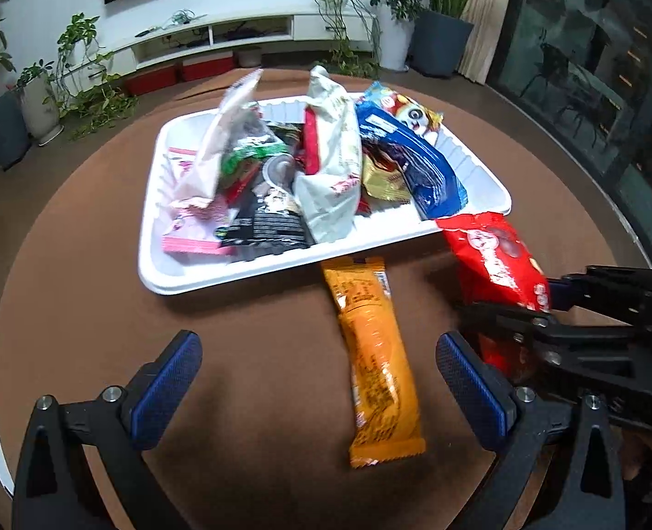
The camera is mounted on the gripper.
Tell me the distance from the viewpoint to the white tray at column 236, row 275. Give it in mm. 127
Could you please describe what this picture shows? A white tray full of colourful packets and wrappers sits on a round brown surface, with an orange packet lying in front of it, a red packet by the black gripper on the right, and potted plants in the background.
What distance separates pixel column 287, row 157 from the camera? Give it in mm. 161
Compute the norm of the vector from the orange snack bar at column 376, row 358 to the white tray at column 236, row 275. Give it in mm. 73
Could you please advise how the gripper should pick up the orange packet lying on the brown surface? Please close the jaws gently across its narrow sides near the middle, so the wrapper and its contents aren't crushed.
